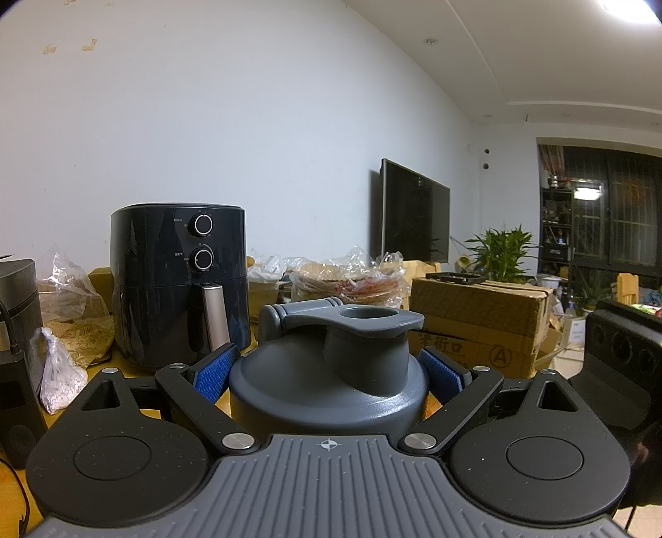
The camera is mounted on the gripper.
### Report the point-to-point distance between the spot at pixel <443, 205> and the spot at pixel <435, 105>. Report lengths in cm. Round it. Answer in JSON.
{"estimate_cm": 86}

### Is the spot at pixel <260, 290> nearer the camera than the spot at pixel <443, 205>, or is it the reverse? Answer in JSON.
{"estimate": "spot at pixel <260, 290>"}

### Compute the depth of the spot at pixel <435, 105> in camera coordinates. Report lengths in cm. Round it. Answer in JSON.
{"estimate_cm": 208}

